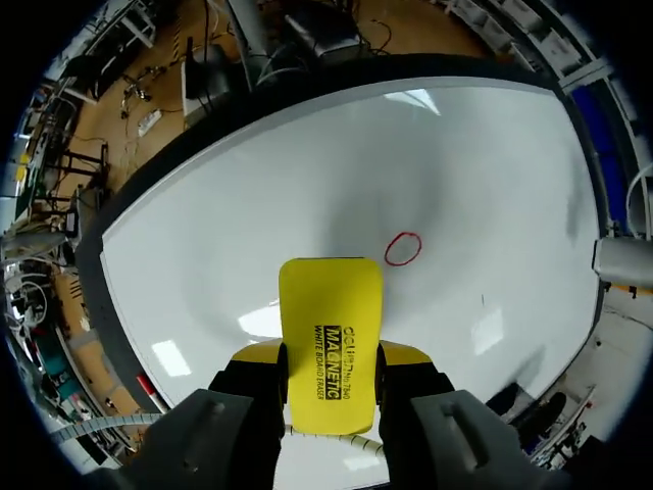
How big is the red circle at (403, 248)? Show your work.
Real span ~ 3.8 cm
Endpoints: (387, 265), (418, 234)
Span in pixels = sqrt((418 - 387)**2 + (265 - 234)**2) = 44 px
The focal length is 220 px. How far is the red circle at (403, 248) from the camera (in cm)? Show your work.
Depth = focal length * real span / span in pixels = 220 * 3.8 / 44 = 19.0 cm
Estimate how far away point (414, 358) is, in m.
0.082
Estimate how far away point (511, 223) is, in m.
0.176
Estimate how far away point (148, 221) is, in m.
0.174
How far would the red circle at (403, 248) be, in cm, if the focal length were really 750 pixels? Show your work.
Depth = focal length * real span / span in pixels = 750 * 3.8 / 44 = 64.8 cm
